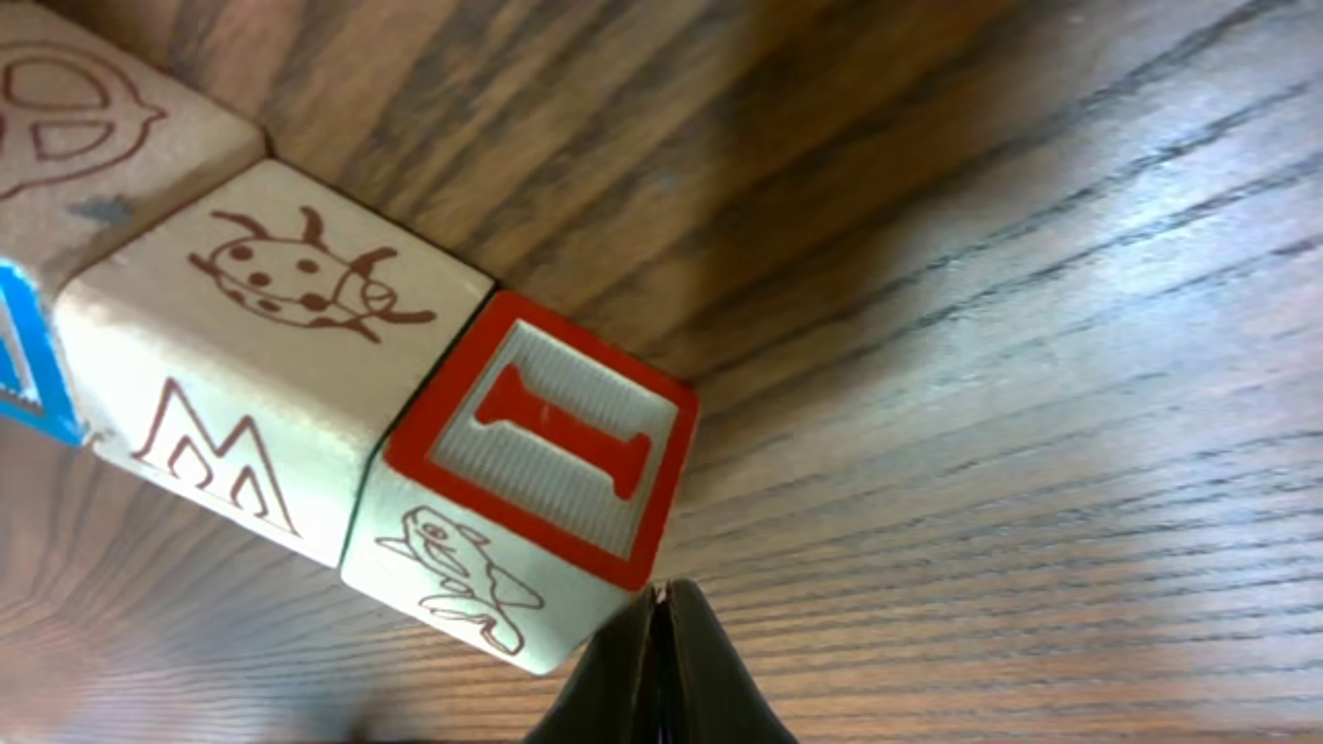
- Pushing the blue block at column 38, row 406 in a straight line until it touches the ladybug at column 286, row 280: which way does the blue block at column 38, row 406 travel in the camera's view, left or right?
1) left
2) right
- 2
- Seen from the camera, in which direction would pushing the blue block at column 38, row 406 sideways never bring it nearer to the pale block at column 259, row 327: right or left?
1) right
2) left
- 2
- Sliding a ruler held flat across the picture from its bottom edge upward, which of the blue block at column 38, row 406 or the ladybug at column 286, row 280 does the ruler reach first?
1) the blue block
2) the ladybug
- 1
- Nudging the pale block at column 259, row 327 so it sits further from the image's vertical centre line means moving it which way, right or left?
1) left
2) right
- 1
